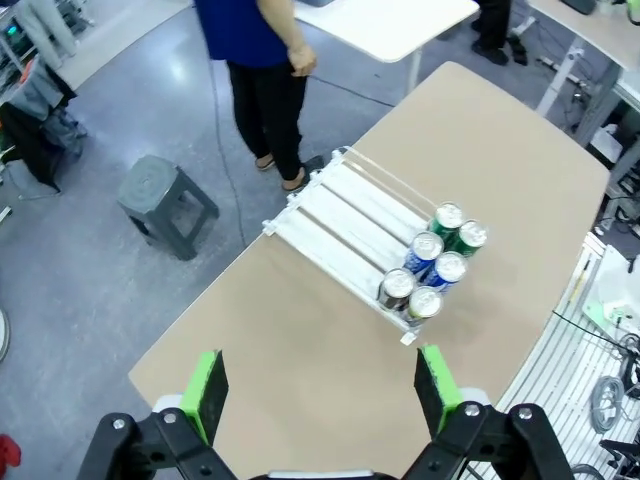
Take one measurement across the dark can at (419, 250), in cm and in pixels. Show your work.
True size ~ 4.8 cm
Opposite edges: (411, 243), (434, 261)
Size in the image = sqrt((434 - 411)**2 + (261 - 243)**2) = 29 px
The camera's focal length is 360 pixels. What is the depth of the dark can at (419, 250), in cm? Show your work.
Depth = focal length * true size / size in the image = 360 * 4.8 / 29 = 59.6 cm
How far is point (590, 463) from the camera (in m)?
0.650
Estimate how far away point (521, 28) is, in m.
2.140
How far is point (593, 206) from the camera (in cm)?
74.7
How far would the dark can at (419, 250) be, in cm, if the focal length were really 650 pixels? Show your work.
Depth = focal length * true size / size in the image = 650 * 4.8 / 29 = 107.6 cm
